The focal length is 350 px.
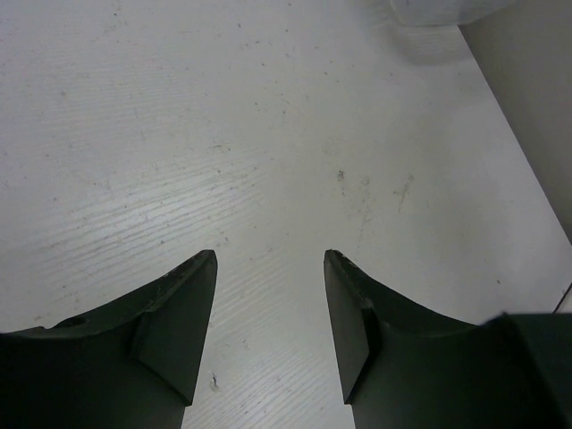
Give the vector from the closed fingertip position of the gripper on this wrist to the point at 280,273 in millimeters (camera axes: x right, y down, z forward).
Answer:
(5, 23, 111)

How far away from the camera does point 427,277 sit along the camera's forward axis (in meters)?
0.34

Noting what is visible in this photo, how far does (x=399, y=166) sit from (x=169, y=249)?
0.833 feet

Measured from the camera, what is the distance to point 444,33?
1.659ft

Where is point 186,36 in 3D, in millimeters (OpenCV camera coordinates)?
(-74, -146, 275)

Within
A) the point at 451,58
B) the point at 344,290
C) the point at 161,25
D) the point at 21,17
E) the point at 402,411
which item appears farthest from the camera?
the point at 451,58

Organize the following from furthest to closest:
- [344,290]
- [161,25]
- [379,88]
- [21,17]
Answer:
[379,88] > [161,25] > [21,17] > [344,290]

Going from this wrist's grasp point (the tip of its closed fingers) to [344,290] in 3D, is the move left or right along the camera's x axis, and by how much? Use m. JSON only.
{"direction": "right", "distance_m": 0.024}

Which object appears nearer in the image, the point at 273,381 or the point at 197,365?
the point at 197,365

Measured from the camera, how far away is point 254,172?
0.27m

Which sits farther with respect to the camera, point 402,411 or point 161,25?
point 161,25

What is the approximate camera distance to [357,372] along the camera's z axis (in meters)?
0.09

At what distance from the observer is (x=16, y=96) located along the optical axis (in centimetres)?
20.3

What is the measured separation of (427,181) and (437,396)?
0.37m

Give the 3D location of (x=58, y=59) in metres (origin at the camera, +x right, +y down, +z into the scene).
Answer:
(-0.142, -0.103, 0.221)

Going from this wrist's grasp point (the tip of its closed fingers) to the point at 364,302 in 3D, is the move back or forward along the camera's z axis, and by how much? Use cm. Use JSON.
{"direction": "back", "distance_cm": 6.2}

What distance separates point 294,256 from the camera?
10.65 inches

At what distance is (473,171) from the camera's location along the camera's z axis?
0.44 m

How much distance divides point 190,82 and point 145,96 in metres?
0.04

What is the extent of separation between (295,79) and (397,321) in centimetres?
29.2

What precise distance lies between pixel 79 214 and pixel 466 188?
41.0 centimetres

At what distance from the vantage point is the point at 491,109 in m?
0.51

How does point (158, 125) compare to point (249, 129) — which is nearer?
point (158, 125)

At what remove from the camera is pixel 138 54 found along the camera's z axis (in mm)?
249

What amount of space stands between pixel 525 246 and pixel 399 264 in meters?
0.25

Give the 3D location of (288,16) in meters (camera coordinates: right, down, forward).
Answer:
(0.009, -0.201, 0.342)

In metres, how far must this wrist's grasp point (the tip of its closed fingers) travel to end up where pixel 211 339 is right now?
0.10
